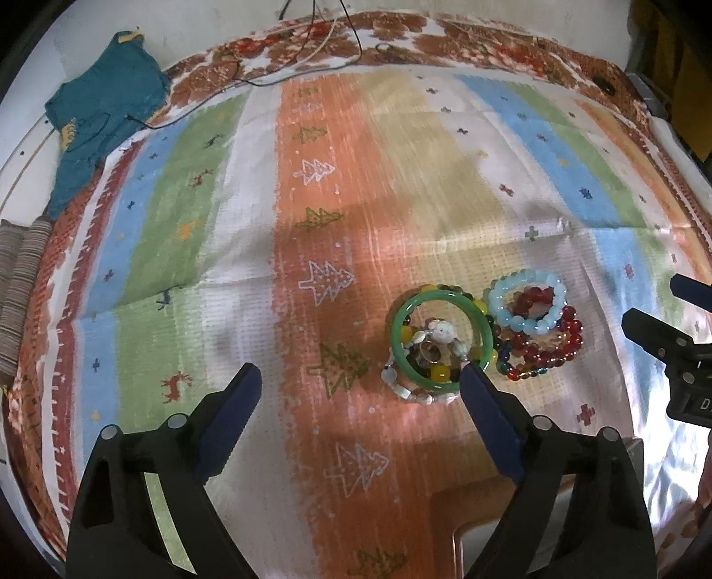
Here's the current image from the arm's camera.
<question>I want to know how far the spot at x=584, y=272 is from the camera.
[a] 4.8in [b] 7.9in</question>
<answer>[b]</answer>
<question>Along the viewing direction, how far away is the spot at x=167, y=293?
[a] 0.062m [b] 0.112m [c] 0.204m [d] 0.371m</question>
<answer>[c]</answer>
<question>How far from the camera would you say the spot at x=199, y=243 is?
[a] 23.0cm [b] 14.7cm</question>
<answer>[a]</answer>
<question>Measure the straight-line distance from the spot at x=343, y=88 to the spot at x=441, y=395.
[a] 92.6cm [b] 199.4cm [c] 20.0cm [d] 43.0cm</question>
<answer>[d]</answer>
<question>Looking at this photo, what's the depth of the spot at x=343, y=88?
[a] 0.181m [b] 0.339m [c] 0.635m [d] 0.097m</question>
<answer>[b]</answer>
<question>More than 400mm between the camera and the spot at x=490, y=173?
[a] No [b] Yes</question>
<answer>[a]</answer>
